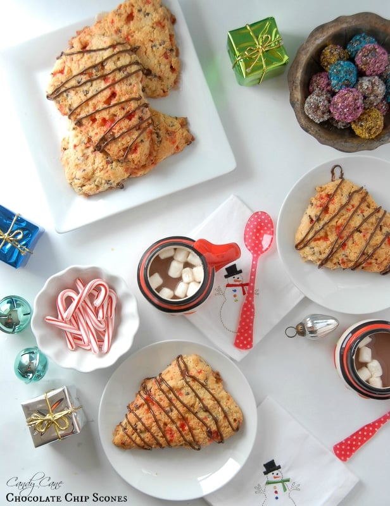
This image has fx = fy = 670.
Measure the width of the round white plate located at 176,461 from the image. Measure in centimetres. Answer in JSON.
=> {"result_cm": 17.0}
Measure the width of the triangular scone located at 116,172 from the image. Measure in centimetres. Answer in JSON.
=> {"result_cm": 7.8}
Measure the width of the white napkin located at 233,297 from the image. Measure in centimetres. Answer in JSON.
=> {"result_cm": 12.1}
Measure the width of the white fluted bowl located at 56,335 from the image. Measure in centimetres. Answer in JSON.
=> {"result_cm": 10.9}
Measure the width of the mug of hot chocolate located at 182,271 from the image. Measure in centimetres. Answer in JSON.
=> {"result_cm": 8.0}
Quick one: depth of the white fluted bowl located at 56,335 (centimetres)? Answer in JSON.
=> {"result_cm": 69.5}
I'd like the real length of the triangular scone located at 116,172, please. Measure in centimetres. Answer in JSON.
=> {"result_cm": 14.1}
What is the longest dimension of the white napkin located at 233,297 (centimetres)? Answer in JSON.
=> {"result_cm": 17.7}
